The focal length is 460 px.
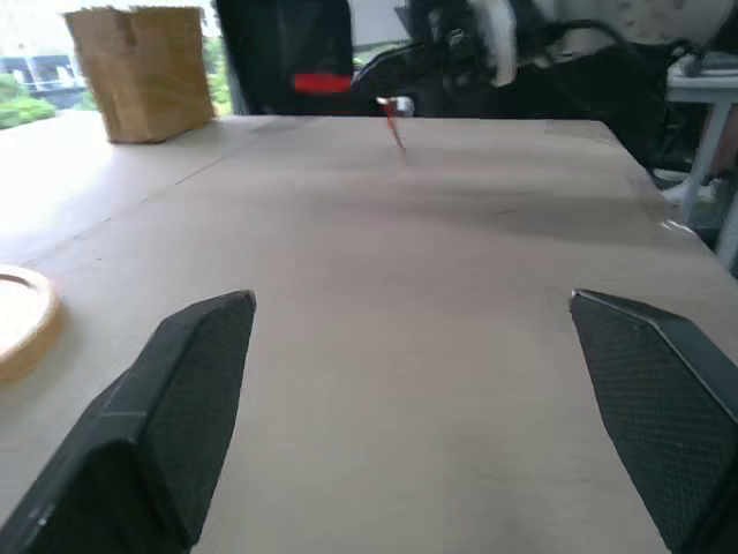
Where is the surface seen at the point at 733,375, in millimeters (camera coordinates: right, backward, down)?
(51, -63, 14)

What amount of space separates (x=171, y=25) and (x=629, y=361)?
653 millimetres

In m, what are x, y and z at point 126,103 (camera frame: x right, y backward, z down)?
(-0.288, -0.536, -0.209)

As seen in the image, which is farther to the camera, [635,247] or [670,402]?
[635,247]

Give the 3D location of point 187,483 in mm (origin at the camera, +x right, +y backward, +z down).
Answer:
(-27, -66, 30)

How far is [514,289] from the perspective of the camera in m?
0.243

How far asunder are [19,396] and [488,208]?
30.1 centimetres

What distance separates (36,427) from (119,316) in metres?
0.072

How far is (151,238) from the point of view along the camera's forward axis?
319 mm

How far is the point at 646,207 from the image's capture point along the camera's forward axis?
0.338 m

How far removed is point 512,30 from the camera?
0.309 m

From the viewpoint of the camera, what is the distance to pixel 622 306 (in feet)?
0.273

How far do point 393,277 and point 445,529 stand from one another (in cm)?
14.7

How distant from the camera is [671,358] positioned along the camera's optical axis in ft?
0.222

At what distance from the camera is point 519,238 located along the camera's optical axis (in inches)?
11.81

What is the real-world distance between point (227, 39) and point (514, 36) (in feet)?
2.389

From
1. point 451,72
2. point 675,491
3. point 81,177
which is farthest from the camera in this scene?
point 81,177

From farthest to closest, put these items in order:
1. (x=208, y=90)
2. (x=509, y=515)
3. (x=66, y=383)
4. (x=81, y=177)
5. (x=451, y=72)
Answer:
1. (x=208, y=90)
2. (x=81, y=177)
3. (x=451, y=72)
4. (x=66, y=383)
5. (x=509, y=515)

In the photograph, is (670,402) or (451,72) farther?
(451,72)

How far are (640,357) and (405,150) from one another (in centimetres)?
44.6

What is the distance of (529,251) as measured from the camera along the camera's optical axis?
283 millimetres

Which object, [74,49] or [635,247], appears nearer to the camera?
[635,247]

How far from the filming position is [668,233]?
0.298m
